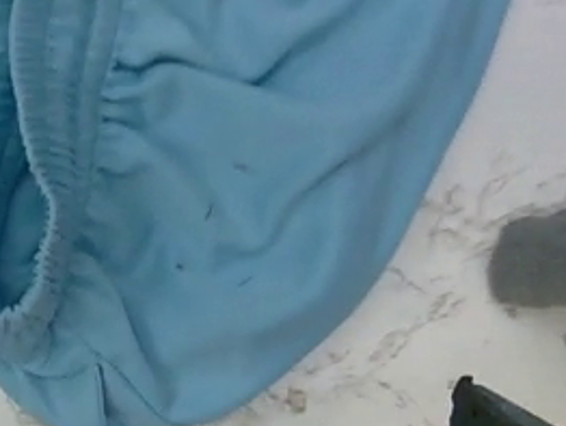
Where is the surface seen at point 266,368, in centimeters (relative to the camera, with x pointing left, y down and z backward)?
(0.7, 6.2, -33.5)

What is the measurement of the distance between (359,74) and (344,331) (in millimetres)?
117

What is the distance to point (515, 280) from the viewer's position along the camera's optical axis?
403 mm

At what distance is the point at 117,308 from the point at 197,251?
3.8 centimetres

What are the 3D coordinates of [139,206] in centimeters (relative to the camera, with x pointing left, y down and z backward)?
(5.5, -0.2, -32.1)

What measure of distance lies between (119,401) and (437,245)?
17.2 centimetres

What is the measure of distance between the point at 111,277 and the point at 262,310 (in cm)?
6.0

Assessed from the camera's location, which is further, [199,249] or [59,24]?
[199,249]

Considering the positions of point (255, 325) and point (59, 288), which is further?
point (255, 325)

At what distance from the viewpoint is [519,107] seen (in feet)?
1.392

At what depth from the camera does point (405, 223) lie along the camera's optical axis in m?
0.376

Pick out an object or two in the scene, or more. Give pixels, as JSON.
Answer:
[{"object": "gathered waistband", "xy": [20, 187]}]

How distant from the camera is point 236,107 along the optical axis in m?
0.327

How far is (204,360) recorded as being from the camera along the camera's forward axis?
0.325 metres

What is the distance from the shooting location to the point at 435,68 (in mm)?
365

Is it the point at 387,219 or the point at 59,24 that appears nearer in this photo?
the point at 59,24

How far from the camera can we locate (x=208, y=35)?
0.323 m

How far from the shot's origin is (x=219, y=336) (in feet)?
1.067
